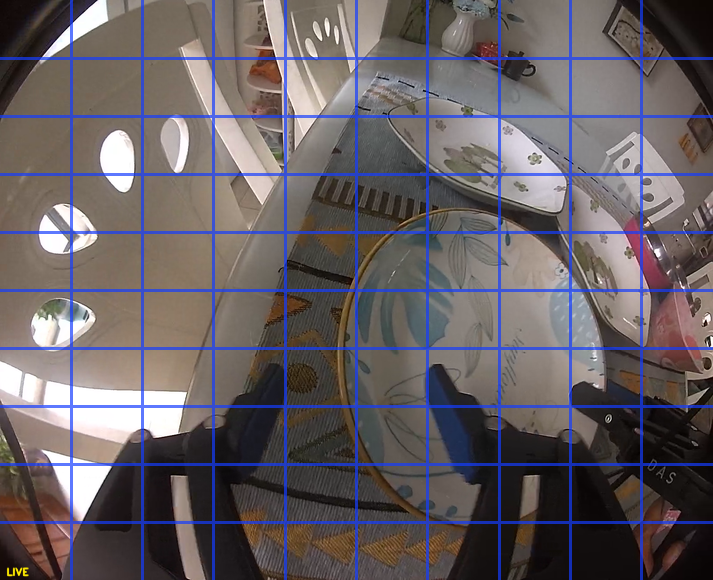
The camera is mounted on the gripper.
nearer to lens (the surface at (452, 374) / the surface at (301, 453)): the surface at (301, 453)
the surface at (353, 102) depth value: 11 in
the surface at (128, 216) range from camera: 6 in
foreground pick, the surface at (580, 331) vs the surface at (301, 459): the surface at (301, 459)
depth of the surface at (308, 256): 7 in
